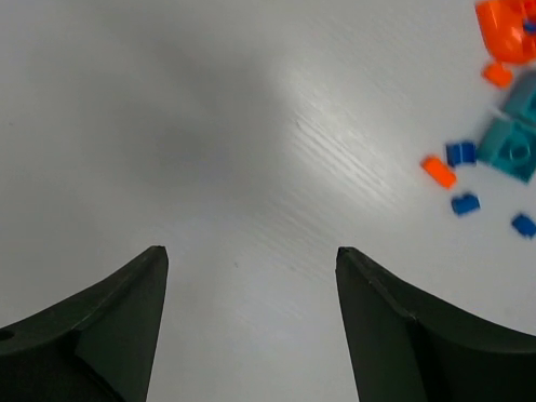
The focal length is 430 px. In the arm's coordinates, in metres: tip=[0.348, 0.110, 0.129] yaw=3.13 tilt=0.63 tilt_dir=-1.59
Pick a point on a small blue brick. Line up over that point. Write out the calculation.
Small blue brick: pixel (465, 203)
Spot straight below the gripper: (251, 176)
Gap right in the image ~ 0.147 m
Gap up in the image ~ -0.019 m
Image right, in the arm's axes = (cos(yaw), sin(yaw)) = (cos(3.13), sin(3.13)) = (-1.000, 0.012)
Image up, in the arm's axes = (-sin(yaw), cos(yaw)) = (-0.012, -1.000)
Move = gap right * image right + gap up * image up = 0.147 * (-1.000, 0.012) + (-0.019) * (-0.012, -1.000) = (-0.147, 0.021) m
Goal = tip + move = (0.348, 0.110) + (-0.147, 0.021) = (0.201, 0.131) m
Length of the move = sqrt((-0.147)**2 + 0.021**2) = 0.148 m
Lined up to begin with (within 0.02 m)? 0.148 >= 0.02, so no
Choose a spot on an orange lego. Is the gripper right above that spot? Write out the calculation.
Orange lego: pixel (431, 164)
Spot straight below the gripper: (251, 176)
Gap right in the image ~ 0.122 m
Gap up in the image ~ 0.008 m
Image right, in the arm's axes = (cos(yaw), sin(yaw)) = (cos(3.13), sin(3.13)) = (-1.000, 0.012)
Image up, in the arm's axes = (-sin(yaw), cos(yaw)) = (-0.012, -1.000)
Move = gap right * image right + gap up * image up = 0.122 * (-1.000, 0.012) + 0.008 * (-0.012, -1.000) = (-0.122, -0.007) m
Goal = tip + move = (0.348, 0.110) + (-0.122, -0.007) = (0.226, 0.103) m
Length of the move = sqrt((-0.122)**2 + (-0.007)**2) = 0.122 m
Lined up (within 0.02 m)? 0.122 >= 0.02, so no
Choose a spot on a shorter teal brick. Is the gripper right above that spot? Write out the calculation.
Shorter teal brick: pixel (511, 148)
Spot straight below the gripper: (251, 176)
Gap right in the image ~ 0.166 m
Gap up in the image ~ 0.021 m
Image right, in the arm's axes = (cos(yaw), sin(yaw)) = (cos(3.13), sin(3.13)) = (-1.000, 0.012)
Image up, in the arm's axes = (-sin(yaw), cos(yaw)) = (-0.012, -1.000)
Move = gap right * image right + gap up * image up = 0.166 * (-1.000, 0.012) + 0.021 * (-0.012, -1.000) = (-0.166, -0.019) m
Goal = tip + move = (0.348, 0.110) + (-0.166, -0.019) = (0.182, 0.091) m
Length of the move = sqrt((-0.166)**2 + (-0.019)**2) = 0.167 m
Lined up (within 0.02 m)? 0.167 >= 0.02, so no
